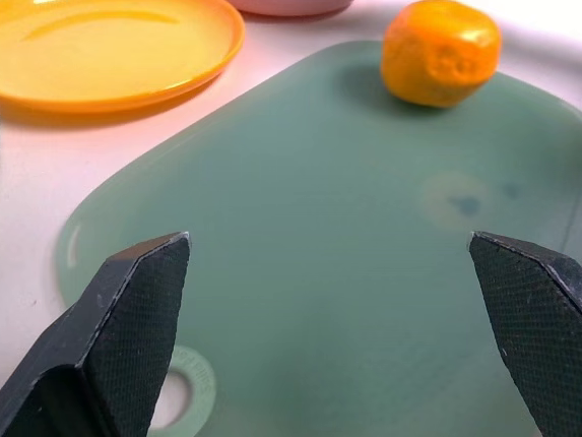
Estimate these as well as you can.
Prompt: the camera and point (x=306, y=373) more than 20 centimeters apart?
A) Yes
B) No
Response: B) No

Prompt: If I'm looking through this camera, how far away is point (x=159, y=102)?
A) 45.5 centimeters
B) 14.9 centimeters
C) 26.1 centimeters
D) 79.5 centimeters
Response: C) 26.1 centimeters

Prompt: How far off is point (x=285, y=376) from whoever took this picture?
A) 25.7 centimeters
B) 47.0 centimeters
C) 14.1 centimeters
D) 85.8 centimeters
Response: C) 14.1 centimeters

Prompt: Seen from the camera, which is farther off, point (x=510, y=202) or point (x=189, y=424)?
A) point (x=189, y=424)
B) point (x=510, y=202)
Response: B) point (x=510, y=202)

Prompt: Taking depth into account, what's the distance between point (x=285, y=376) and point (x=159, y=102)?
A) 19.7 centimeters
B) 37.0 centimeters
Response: A) 19.7 centimeters

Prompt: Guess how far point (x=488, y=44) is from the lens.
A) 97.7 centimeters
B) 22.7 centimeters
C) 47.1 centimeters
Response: B) 22.7 centimeters

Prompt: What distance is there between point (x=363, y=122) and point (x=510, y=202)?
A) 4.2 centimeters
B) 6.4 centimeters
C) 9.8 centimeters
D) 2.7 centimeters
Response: C) 9.8 centimeters

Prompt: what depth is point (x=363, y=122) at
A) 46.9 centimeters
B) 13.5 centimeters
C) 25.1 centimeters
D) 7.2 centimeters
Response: C) 25.1 centimeters

